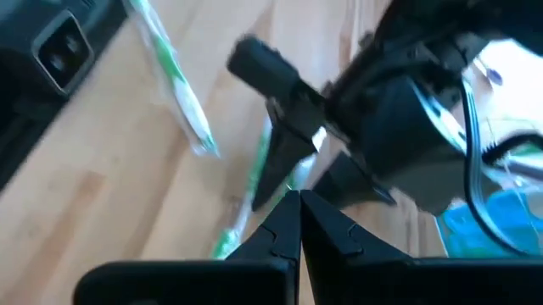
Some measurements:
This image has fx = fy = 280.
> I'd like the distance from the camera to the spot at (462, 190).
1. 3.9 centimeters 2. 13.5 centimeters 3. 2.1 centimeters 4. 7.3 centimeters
2. 13.5 centimeters
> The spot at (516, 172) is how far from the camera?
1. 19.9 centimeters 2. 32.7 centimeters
1. 19.9 centimeters
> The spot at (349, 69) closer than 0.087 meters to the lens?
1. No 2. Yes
1. No
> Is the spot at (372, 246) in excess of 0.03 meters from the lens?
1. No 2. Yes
2. Yes
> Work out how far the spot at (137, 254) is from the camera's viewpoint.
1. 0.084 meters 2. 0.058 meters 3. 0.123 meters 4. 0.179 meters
4. 0.179 meters
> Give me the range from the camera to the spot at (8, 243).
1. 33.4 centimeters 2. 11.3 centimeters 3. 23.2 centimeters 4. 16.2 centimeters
4. 16.2 centimeters
